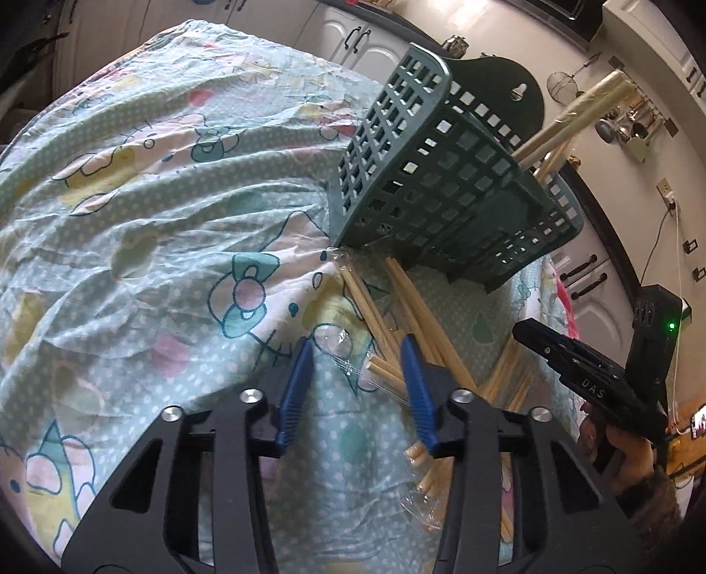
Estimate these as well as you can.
With pixel x=178, y=243 as zero, what's the depth of pixel x=322, y=196? Answer: 7.4 centimetres
Could you estimate how far pixel x=203, y=147 is from the camera? Answer: 14.6 centimetres
Depth of pixel x=356, y=456 from the viewer? Answer: 10.5 centimetres
Which sits in front relative to the camera, pixel x=376, y=65 or pixel x=461, y=261? Answer: pixel x=461, y=261
Pixel x=376, y=65 is how far from pixel x=203, y=147? Answer: 98.8 centimetres
Pixel x=445, y=298 is how far from the camera? Answer: 19.6 centimetres
Find the real distance, not the image one, between pixel x=322, y=196 and pixel x=445, y=298. Answer: 11.7 centimetres
Measure how far pixel x=356, y=456 and pixel x=178, y=243 are from each other. Answer: 13.2 centimetres
